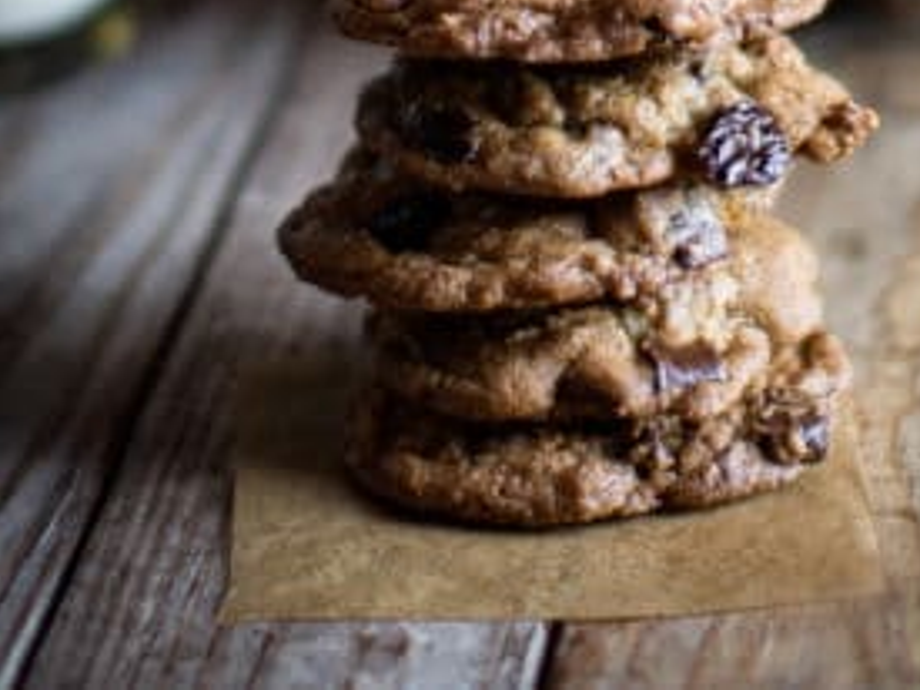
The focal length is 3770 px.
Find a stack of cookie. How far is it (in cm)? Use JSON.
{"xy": [583, 219], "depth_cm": 57.8}
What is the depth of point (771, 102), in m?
0.583
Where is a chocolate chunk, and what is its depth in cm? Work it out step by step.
Pixel: (744, 149)
Edges: (700, 152), (787, 145)
Apparent span = √((787 - 700)² + (152 - 145)²) = 87 px
True span ≈ 1.3 cm
Depth = focal length × true span / apparent span = 3770 × 1.3 / 87 = 56.3 cm
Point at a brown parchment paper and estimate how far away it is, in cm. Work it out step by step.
Pixel: (510, 571)
Edges: (235, 517), (878, 564)
Apparent span = √((878 - 235)² + (564 - 517)²) = 645 px
True span ≈ 9.8 cm
Depth = focal length × true span / apparent span = 3770 × 9.8 / 645 = 57.3 cm
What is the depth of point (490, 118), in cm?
57.4
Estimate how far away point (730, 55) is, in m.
0.589
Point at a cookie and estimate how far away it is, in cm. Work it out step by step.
Pixel: (613, 118)
Edges: (359, 132), (874, 118)
Apparent span = √((874 - 359)² + (132 - 118)²) = 515 px
True span ≈ 7.9 cm
Depth = focal length × true span / apparent span = 3770 × 7.9 / 515 = 57.8 cm
